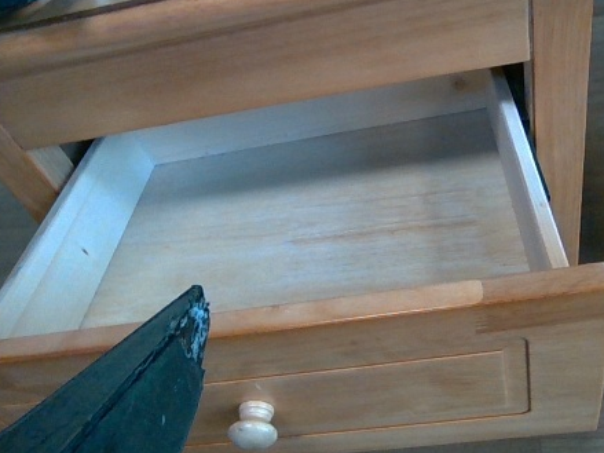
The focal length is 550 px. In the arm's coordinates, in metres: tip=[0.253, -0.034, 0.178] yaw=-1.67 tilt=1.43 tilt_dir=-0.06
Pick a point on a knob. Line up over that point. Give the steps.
Knob: pixel (255, 424)
Spot straight below the gripper: below the image
Offset right in the image ≈ -0.110 m
Offset up in the image ≈ 0.071 m
Image right, in the arm's axes = (cos(yaw), sin(yaw)) = (cos(-1.67), sin(-1.67)) = (-0.099, -0.995)
Image up, in the arm's axes = (-sin(yaw), cos(yaw)) = (0.995, -0.099)
Move = offset right · image right + offset up · image up = -0.110 · (-0.099, -0.995) + 0.071 · (0.995, -0.099) = (0.082, 0.102) m
Target = tip + move = (0.253, -0.034) + (0.082, 0.102) = (0.335, 0.068) m
Length of the move = √(0.082² + 0.102²) = 0.131 m
Lined up to begin with (within 0.02 m)? 0.131 ≥ 0.02, so no
